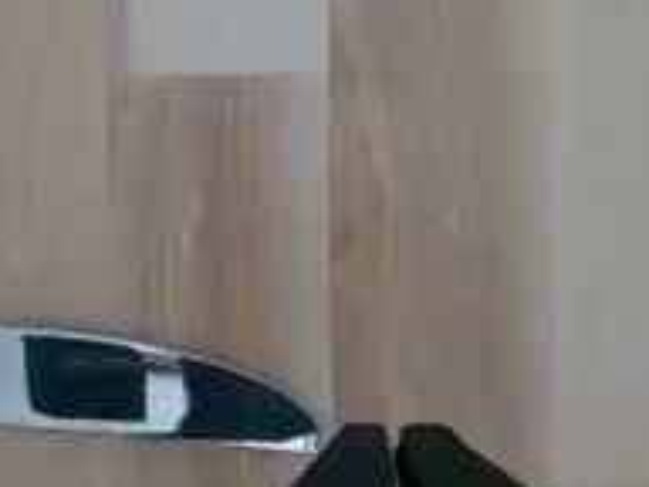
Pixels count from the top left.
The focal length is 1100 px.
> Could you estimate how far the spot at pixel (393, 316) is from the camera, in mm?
The depth is 221 mm.
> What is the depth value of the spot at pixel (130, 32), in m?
Approximately 0.218 m.
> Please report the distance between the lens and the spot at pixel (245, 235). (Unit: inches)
The camera is 8.6 in from the spot at pixel (245, 235).
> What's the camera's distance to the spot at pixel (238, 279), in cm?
21.9 cm or so.
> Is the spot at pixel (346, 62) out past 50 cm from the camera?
No
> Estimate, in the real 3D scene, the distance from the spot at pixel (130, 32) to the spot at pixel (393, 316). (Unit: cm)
7.6 cm or so.
